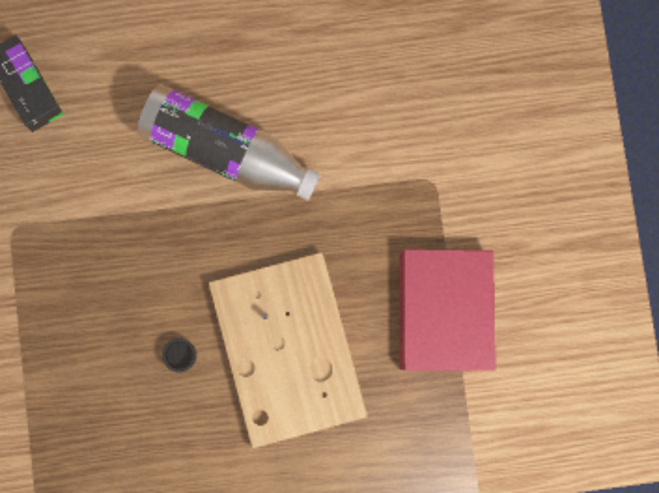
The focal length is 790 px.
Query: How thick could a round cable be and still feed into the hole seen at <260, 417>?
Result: 0.6 inches
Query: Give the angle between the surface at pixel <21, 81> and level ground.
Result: 0 degrees
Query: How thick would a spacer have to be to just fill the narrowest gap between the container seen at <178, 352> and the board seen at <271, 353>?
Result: 1.2 inches
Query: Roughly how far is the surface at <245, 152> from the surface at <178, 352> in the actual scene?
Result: 8.5 inches
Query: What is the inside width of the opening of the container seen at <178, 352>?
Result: 1.1 inches
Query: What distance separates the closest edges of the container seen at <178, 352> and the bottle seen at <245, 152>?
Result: 6.6 inches
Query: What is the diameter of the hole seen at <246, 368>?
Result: 0.7 inches
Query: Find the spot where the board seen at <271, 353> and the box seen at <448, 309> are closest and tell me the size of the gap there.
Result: 1.9 inches
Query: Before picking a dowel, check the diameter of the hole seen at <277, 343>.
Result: 0.6 inches
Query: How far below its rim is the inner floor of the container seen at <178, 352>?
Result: 0.5 inches
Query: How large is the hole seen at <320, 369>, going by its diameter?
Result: 1.0 inches
